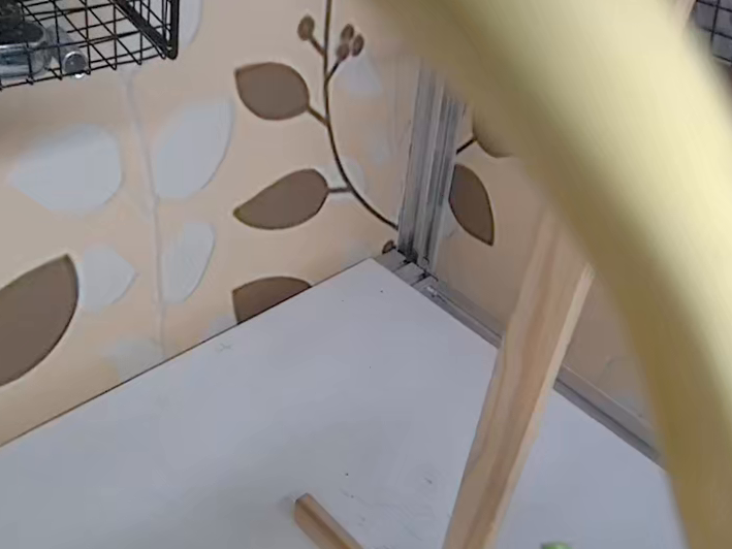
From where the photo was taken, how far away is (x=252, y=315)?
0.697 metres

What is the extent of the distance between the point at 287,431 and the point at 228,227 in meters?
0.183

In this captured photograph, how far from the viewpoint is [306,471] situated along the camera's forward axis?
1.762 ft

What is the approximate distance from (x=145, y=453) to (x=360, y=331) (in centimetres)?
23.4

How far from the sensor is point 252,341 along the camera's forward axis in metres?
0.654

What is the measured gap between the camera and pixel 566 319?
0.853 feet

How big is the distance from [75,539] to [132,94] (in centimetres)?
30.4

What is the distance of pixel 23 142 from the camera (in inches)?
18.70

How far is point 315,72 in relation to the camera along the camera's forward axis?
24.86 inches

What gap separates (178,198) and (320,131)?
15.3 centimetres

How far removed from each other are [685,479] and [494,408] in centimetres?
24.8

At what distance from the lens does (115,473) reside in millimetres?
520

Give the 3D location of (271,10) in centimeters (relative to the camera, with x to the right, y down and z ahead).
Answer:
(-7.6, -18.8, 57.2)

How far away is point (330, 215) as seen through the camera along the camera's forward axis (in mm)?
720

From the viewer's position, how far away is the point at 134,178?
0.546 metres

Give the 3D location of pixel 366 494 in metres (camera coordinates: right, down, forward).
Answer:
(-0.001, 0.164, 0.525)

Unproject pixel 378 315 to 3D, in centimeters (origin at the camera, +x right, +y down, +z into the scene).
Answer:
(1.1, 4.3, 69.8)
